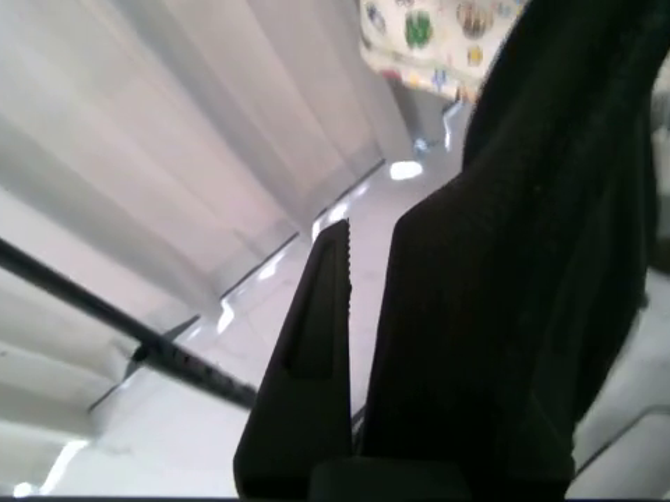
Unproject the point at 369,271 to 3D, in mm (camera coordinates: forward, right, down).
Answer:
(1425, 108, 65)

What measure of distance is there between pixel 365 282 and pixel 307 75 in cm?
62.0

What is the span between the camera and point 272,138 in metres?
1.31

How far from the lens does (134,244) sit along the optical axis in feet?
4.06

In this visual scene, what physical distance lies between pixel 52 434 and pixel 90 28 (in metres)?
1.15

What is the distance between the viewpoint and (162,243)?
130.5cm

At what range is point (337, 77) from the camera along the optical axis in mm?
1289

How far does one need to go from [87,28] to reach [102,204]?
16.29 inches

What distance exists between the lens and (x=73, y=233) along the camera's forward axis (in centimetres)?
108.9

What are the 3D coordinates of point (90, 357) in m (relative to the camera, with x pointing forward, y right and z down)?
(1.432, -0.779, 0.341)

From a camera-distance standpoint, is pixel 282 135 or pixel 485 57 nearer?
pixel 485 57

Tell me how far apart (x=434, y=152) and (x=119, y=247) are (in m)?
1.05

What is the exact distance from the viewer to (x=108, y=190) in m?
1.11

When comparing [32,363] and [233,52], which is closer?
[233,52]

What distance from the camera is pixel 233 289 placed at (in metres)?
1.58

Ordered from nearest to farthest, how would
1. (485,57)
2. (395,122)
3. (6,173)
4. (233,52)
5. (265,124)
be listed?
(485,57)
(6,173)
(233,52)
(265,124)
(395,122)

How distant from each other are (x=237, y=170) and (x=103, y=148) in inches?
14.30

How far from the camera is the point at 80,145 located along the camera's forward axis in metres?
1.01

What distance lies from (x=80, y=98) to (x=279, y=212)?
660mm

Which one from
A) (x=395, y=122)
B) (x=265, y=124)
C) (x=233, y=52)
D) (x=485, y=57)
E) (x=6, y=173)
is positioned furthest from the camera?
(x=395, y=122)

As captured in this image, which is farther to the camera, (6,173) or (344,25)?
(344,25)

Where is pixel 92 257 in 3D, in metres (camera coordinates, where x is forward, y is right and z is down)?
(1.185, -0.636, 0.017)

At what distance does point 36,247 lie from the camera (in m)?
1.11
